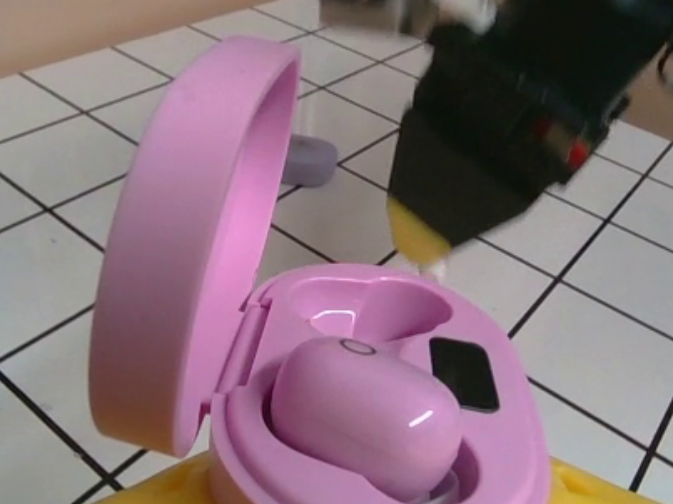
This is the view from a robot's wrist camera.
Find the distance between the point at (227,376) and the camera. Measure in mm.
81 millimeters.
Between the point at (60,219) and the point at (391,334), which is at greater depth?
The point at (60,219).
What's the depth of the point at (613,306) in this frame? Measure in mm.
445 millimeters.
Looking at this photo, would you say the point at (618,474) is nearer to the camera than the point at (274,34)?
Yes.
